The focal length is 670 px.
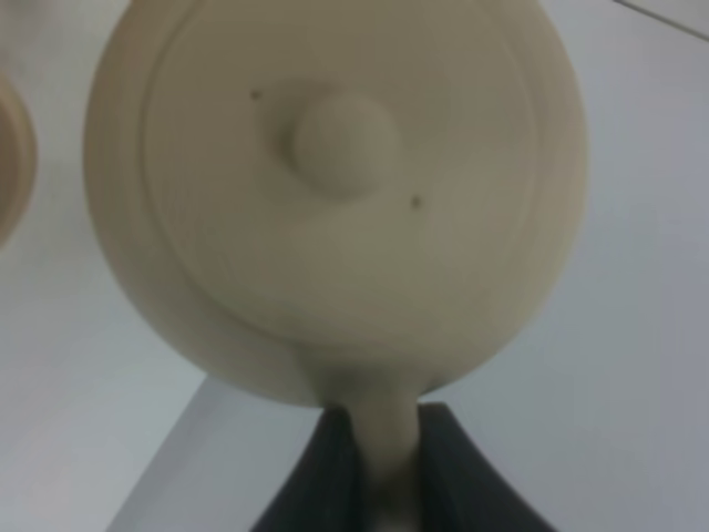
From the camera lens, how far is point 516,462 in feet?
1.058

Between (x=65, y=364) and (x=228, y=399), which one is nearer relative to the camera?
(x=65, y=364)

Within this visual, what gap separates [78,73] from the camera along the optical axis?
0.651 ft

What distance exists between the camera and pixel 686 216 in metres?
0.309

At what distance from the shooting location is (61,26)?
18.8 cm

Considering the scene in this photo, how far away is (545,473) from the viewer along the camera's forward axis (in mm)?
319

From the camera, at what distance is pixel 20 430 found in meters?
0.257

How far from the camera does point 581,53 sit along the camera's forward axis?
1.101 ft

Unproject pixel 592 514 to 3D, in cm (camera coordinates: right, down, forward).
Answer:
(10.9, 11.5, 31.6)

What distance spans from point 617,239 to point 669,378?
0.217 feet

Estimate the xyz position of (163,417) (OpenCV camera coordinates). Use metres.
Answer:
(-0.096, 0.075, 0.338)

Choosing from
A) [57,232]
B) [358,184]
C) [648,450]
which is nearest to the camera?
[358,184]

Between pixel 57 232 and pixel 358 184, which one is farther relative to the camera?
pixel 57 232

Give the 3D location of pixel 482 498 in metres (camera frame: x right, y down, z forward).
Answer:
(0.016, 0.029, 0.086)

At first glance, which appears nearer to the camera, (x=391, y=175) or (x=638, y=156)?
(x=391, y=175)

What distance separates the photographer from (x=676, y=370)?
0.302m

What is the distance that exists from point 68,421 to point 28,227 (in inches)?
4.01

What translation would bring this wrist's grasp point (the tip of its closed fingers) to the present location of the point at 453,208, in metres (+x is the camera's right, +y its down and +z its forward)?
(0.016, -0.041, 0.008)

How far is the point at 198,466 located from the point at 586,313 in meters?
0.212

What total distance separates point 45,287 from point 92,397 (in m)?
0.071

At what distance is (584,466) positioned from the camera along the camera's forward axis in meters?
0.314

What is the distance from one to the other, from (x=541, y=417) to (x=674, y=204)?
0.115 m

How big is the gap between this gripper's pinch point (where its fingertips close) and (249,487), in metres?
0.253

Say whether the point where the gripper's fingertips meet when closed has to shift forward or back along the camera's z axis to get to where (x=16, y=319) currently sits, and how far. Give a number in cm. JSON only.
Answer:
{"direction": "forward", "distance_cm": 10.7}

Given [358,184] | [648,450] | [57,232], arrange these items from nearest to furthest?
[358,184] → [57,232] → [648,450]

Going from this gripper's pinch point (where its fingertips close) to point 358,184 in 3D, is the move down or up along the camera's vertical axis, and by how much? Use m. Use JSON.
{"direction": "up", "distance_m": 0.045}

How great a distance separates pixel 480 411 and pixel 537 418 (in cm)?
2.7
